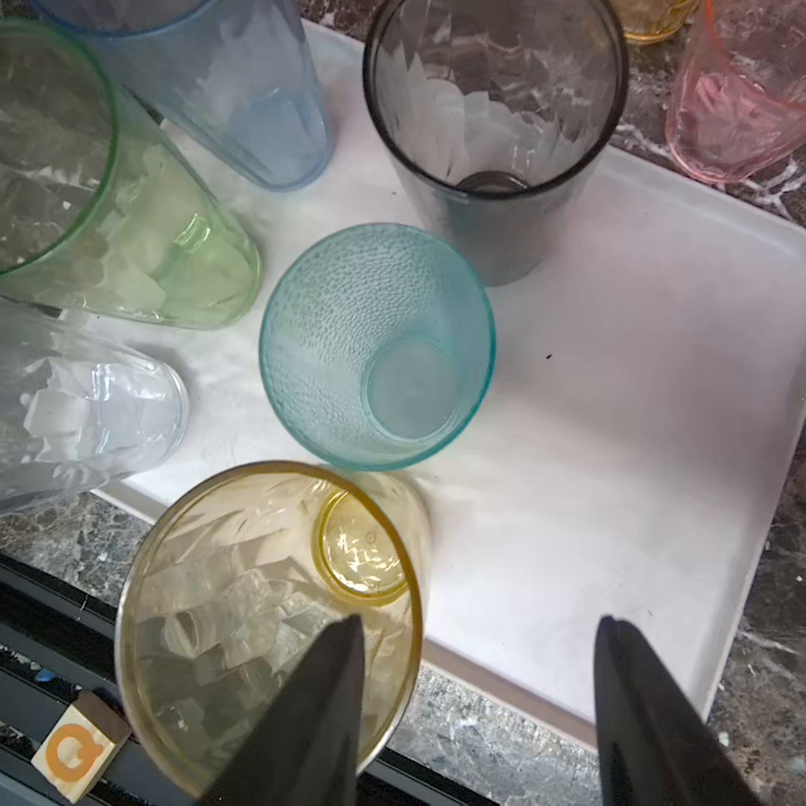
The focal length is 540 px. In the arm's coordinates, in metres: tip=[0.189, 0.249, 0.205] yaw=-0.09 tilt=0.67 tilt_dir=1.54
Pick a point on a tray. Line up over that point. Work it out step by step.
Tray: pixel (602, 493)
Going straight down, the gripper lands at: (493, 524)
Gap right in the image ≈ 0.057 m
Gap up in the image ≈ 0.015 m
Image right, in the arm's axes = (cos(yaw), sin(yaw)) = (cos(-0.09), sin(-0.09)) = (0.996, -0.090)
Image up, in the arm's axes = (-sin(yaw), cos(yaw)) = (0.090, 0.996)
Move = gap right × image right + gap up × image up = 0.057 × (0.996, -0.090) + 0.015 × (0.090, 0.996) = (0.058, 0.010) m
Goal = tip + move = (0.189, 0.249) + (0.058, 0.010) = (0.247, 0.259) m
Length of the move = √(0.058² + 0.010²) = 0.059 m
Lined up already (within 0.02 m)? 0.059 ≥ 0.02, so no
